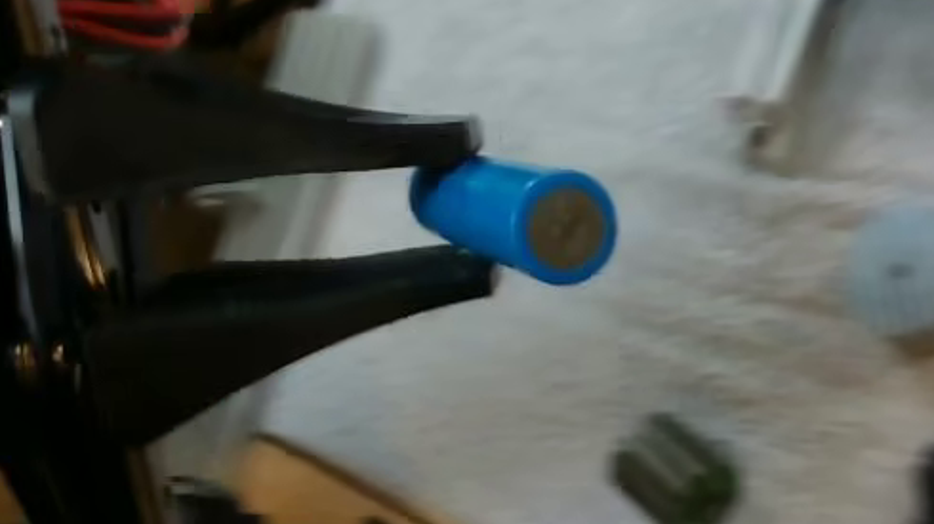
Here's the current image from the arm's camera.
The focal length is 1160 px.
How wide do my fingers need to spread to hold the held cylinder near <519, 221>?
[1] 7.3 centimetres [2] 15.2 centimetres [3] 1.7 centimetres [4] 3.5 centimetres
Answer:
[3]
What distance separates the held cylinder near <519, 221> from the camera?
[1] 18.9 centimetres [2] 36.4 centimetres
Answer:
[1]
